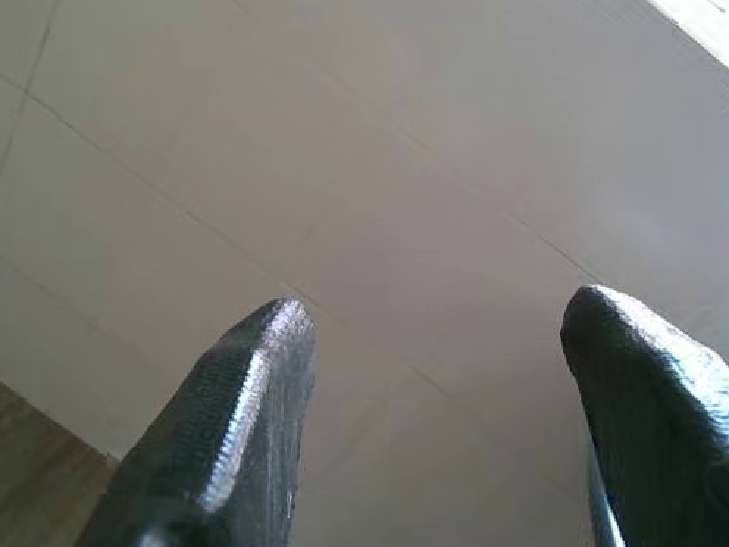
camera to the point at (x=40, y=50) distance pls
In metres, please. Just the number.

0.698

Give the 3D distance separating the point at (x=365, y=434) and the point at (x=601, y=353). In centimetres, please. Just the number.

74.0

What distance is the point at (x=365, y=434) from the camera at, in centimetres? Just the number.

79.6

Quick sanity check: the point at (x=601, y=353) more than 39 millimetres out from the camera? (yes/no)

yes

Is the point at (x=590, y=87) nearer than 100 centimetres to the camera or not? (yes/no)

yes

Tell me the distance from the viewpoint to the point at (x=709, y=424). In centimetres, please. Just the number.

6.1

